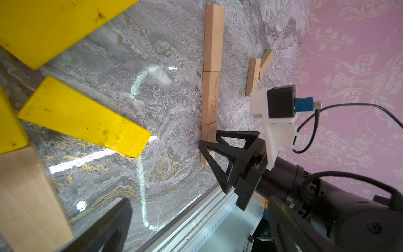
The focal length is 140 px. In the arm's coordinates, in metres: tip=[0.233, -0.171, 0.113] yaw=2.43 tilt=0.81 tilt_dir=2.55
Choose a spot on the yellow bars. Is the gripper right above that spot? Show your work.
Yellow bars: at (87, 122)
Going straight down, the gripper lands at: (140, 151)
Offset right in the image ~ -0.037 m
Offset up in the image ~ 0.042 m
Image right, in the arm's axes = (cos(yaw), sin(yaw)) = (cos(2.43), sin(2.43)) = (-0.757, 0.653)
Image up, in the arm's axes = (-sin(yaw), cos(yaw)) = (-0.653, -0.757)
Move = offset right * image right + offset up * image up = -0.037 * (-0.757, 0.653) + 0.042 * (-0.653, -0.757) = (0.001, -0.056) m
New position = tip + move = (0.233, -0.171) + (0.001, -0.056) = (0.234, -0.227) m
Length of the move = sqrt(0.001**2 + (-0.056)**2) = 0.056 m
Lined up (within 0.02 m)? 0.056 >= 0.02, so no
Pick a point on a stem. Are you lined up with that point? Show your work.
Stem: at (211, 87)
Going straight down, the gripper lands at: (140, 151)
Offset right in the image ~ 0.116 m
Offset up in the image ~ 0.051 m
Image right, in the arm's axes = (cos(yaw), sin(yaw)) = (cos(2.43), sin(2.43)) = (-0.757, 0.653)
Image up, in the arm's axes = (-sin(yaw), cos(yaw)) = (-0.653, -0.757)
Move = offset right * image right + offset up * image up = 0.116 * (-0.757, 0.653) + 0.051 * (-0.653, -0.757) = (-0.121, 0.037) m
New position = tip + move = (0.233, -0.171) + (-0.121, 0.037) = (0.112, -0.134) m
Length of the move = sqrt((-0.121)**2 + 0.037**2) = 0.127 m
Lined up (within 0.02 m)? 0.127 >= 0.02, so no
